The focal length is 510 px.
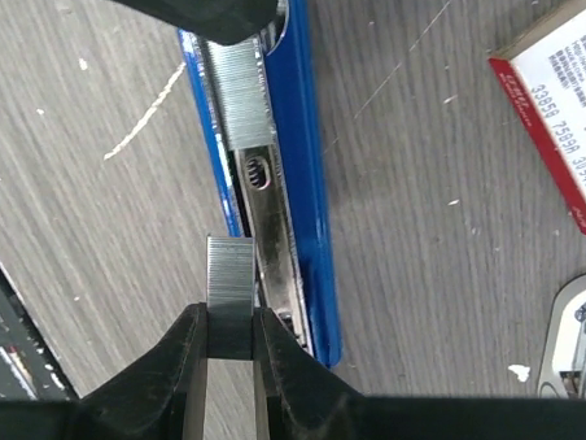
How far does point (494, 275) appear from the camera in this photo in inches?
7.45

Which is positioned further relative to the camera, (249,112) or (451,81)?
(451,81)

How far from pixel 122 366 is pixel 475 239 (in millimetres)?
152

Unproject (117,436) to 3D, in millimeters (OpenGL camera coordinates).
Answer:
(-15, -19, -41)

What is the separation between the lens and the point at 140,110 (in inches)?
6.43

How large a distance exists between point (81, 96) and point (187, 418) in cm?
12.3

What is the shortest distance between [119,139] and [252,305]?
77 mm

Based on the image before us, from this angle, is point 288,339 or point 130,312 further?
point 130,312

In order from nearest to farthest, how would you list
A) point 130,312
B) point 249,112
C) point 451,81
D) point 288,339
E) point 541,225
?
point 288,339
point 249,112
point 451,81
point 541,225
point 130,312

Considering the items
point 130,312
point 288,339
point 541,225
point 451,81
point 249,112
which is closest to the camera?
point 288,339

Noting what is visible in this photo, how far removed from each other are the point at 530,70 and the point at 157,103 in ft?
0.350

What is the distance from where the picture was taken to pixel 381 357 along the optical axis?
0.683 feet

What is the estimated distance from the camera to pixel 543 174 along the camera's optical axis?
0.172m

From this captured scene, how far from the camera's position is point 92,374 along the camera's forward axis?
0.713ft

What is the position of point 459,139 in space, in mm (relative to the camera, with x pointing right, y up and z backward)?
(51, 25, -167)

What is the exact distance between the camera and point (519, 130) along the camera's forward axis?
0.165 m

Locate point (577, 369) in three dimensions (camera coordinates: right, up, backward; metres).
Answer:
(0.103, -0.055, -0.192)

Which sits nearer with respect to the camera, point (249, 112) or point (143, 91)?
point (249, 112)

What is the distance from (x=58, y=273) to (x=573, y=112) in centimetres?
18.0

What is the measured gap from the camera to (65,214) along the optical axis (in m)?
0.181

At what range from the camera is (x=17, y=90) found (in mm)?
160

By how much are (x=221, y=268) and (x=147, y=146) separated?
2.40 inches

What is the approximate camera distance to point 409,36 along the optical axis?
153 mm
